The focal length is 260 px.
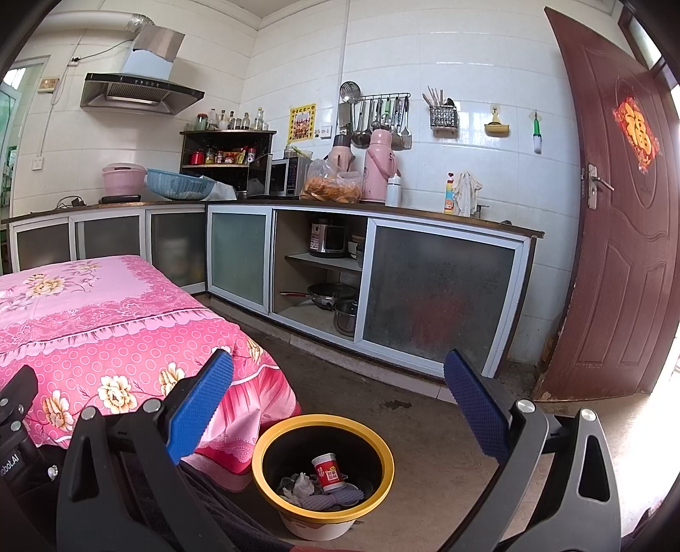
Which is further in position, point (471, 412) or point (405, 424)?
point (405, 424)

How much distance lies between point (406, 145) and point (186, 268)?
162.4 cm

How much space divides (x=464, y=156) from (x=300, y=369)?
55.93 inches

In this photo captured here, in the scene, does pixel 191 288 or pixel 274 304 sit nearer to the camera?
pixel 274 304

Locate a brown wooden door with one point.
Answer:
(616, 237)

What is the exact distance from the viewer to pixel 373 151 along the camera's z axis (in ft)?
4.077

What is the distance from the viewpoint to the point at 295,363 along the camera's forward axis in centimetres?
120.3

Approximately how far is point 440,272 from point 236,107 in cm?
243.2

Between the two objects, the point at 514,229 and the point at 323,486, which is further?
the point at 514,229

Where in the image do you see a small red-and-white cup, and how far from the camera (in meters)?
(328,472), 0.467 meters

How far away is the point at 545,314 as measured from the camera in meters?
1.143

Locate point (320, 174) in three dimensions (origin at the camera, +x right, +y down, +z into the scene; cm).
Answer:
(-8.8, -45.0, 109.7)

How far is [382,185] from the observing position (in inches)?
48.98

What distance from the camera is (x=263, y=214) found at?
128.8cm

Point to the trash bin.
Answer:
[323,512]

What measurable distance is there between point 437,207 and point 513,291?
76.4 cm

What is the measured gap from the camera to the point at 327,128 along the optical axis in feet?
5.403

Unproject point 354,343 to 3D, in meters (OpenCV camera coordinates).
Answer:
(0.064, 0.299, 1.138)

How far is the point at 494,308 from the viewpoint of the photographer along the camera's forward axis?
2.711ft

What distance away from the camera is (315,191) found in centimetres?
111.3
